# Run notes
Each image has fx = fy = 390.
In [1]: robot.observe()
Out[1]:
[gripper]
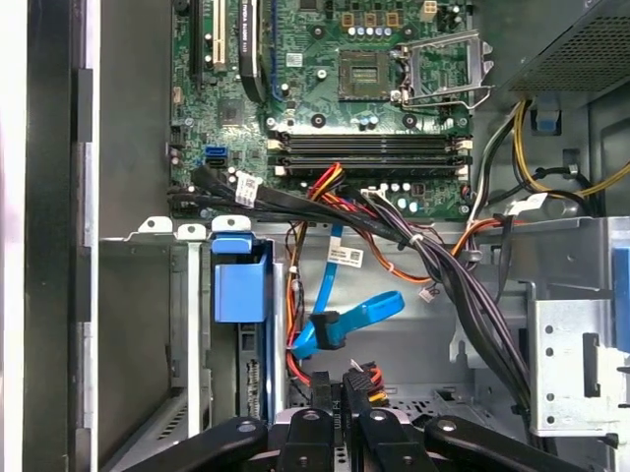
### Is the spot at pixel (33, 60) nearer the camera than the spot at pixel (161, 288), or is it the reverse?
The spot at pixel (33, 60)

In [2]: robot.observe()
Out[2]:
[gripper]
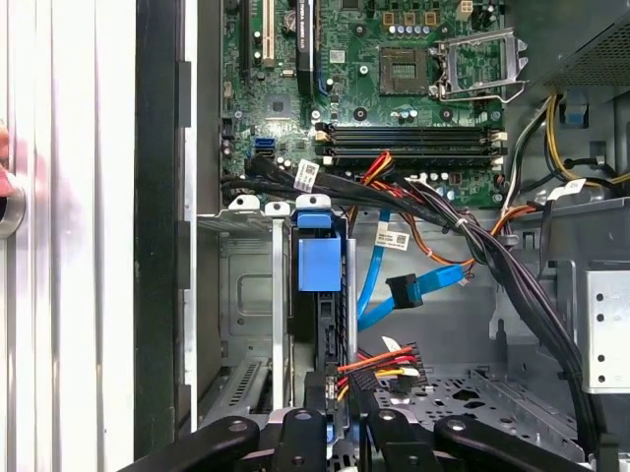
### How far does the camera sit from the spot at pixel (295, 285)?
Roughly 19.8 cm

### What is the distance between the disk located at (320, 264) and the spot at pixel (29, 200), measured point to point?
Roughly 30.8 cm

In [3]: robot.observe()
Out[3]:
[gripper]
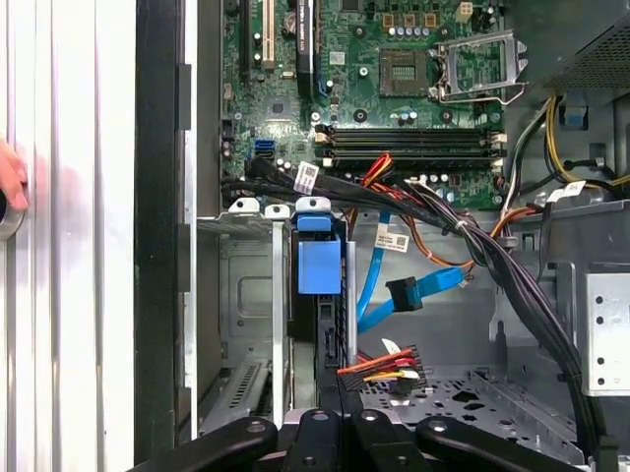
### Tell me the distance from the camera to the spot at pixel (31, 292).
Roughly 35.0 cm

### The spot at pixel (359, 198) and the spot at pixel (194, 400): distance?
Roughly 16.1 cm

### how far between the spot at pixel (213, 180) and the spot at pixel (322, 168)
Roughly 9.2 cm

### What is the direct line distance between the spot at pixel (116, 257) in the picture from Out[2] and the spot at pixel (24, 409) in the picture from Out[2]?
Roughly 16.0 cm

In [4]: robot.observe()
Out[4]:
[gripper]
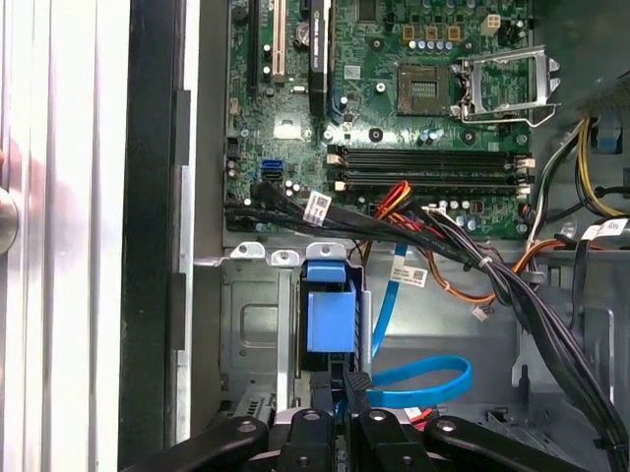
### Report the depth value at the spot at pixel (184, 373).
Roughly 16.1 cm

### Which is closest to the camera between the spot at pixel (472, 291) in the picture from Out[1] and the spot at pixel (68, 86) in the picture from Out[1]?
The spot at pixel (68, 86) in the picture from Out[1]

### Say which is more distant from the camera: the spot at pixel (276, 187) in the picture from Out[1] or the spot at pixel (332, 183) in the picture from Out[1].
The spot at pixel (276, 187) in the picture from Out[1]

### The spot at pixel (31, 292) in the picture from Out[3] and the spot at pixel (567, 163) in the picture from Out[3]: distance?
Roughly 49.9 cm

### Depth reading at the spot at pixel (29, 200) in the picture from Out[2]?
Roughly 35.1 cm

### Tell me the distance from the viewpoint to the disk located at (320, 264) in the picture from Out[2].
Roughly 19.4 cm

